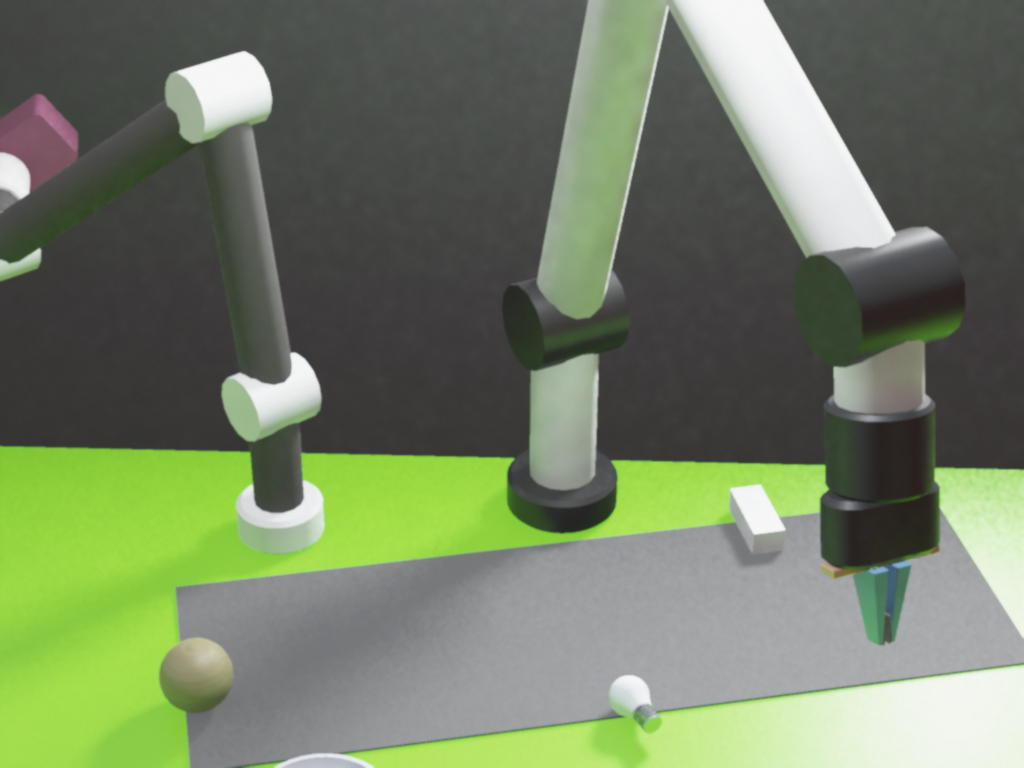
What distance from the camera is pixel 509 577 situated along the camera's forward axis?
165.9cm

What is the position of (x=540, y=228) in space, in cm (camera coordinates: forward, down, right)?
(199.0, -15.7, 2.9)

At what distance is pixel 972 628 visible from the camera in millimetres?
1605

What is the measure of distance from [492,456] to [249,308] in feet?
1.987

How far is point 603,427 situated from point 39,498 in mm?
634

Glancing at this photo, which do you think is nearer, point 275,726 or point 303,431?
point 275,726

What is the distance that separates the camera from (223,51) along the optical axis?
1899 millimetres

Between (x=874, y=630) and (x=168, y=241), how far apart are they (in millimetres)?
961

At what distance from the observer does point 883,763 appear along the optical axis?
1475 mm

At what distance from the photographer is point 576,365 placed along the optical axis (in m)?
1.643

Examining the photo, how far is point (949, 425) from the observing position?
210.0 centimetres

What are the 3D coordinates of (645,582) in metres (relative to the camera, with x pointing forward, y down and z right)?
(1.654, 0.166, 0.112)

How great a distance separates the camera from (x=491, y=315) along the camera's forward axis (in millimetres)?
2047

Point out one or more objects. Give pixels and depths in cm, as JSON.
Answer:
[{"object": "bulb", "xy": [634, 703], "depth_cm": 149.2}, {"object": "ball", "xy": [195, 675], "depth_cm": 148.2}]

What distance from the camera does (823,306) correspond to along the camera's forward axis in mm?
1255

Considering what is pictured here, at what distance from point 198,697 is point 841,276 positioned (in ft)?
1.949

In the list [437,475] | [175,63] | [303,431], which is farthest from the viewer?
[303,431]

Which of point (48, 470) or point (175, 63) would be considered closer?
point (48, 470)
